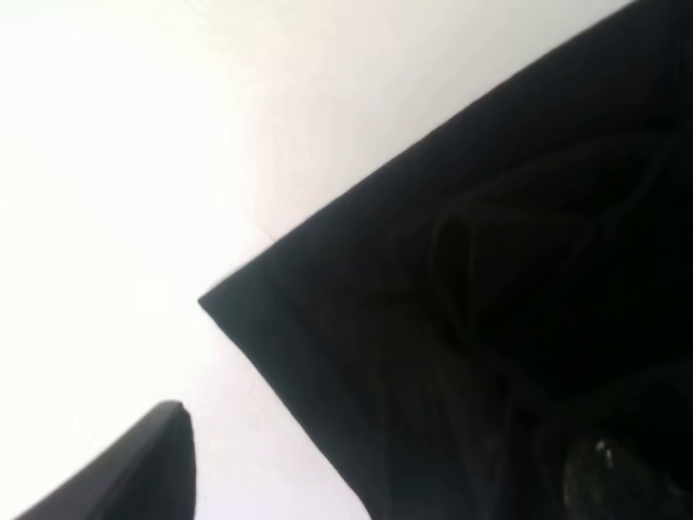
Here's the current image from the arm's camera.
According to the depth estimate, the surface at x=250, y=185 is 171 mm from the camera.
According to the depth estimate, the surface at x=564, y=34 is 155 mm from the camera.
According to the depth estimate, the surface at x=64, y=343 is 188 mm from the camera.
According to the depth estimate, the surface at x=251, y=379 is 189 mm from the camera.
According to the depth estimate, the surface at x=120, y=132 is 169 mm from the camera.
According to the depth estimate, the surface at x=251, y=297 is 181 mm from the camera.
